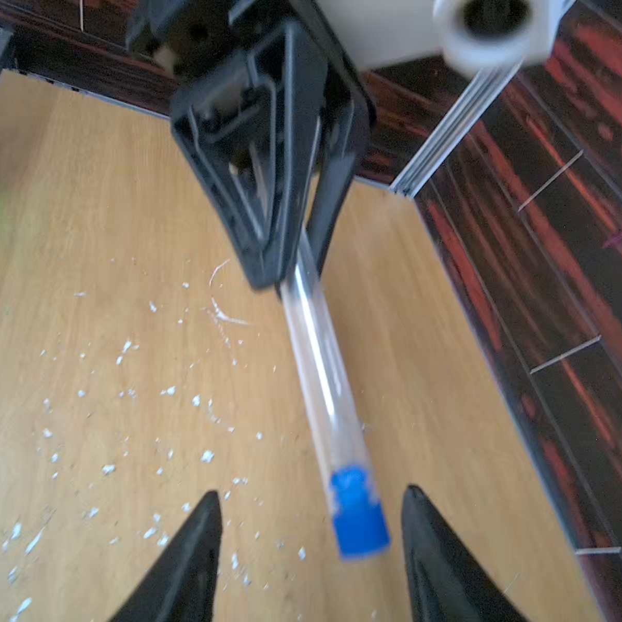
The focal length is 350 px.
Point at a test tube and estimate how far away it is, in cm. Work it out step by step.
Pixel: (357, 523)
Endpoints: (304, 401), (350, 389)
Apparent span = sqrt((350 - 304)^2 + (401 - 389)^2) = 48 px
Real span: about 1.5 cm
Distance = focal length * real span / apparent span = 350 * 1.5 / 48 = 10.9 cm
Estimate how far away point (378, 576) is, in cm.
33.2
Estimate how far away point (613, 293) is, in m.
0.457
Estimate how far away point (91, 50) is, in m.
0.512
